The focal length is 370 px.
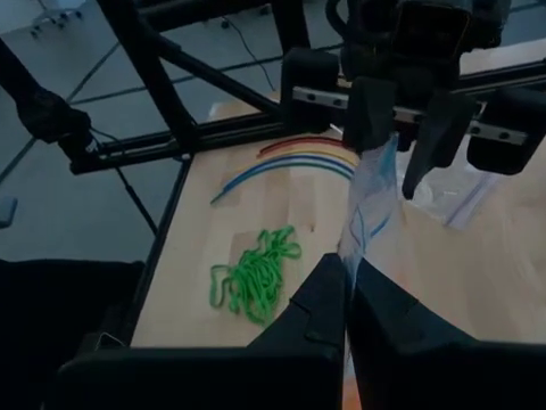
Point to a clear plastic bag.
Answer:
(367, 205)

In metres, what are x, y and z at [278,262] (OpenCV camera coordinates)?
(0.008, 0.078, 0.502)

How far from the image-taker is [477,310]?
390mm

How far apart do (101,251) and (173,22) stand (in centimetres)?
116.0

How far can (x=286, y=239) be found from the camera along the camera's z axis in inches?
21.07

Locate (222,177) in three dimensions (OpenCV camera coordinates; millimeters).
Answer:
(-90, -51, 684)

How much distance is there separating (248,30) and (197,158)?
113.17 inches

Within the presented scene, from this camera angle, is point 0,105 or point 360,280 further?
point 0,105

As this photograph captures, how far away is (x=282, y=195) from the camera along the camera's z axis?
0.606 meters

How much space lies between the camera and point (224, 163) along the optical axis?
0.710m

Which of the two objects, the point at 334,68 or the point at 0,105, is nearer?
the point at 334,68

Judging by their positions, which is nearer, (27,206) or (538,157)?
(538,157)

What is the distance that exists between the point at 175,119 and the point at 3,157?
249.9 centimetres

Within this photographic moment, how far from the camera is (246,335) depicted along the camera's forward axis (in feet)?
1.486

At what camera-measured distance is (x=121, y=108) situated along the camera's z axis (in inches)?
104.88

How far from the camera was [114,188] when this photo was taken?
2.029m

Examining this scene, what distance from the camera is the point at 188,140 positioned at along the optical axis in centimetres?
74.8

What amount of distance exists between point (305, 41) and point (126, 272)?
69.7 centimetres
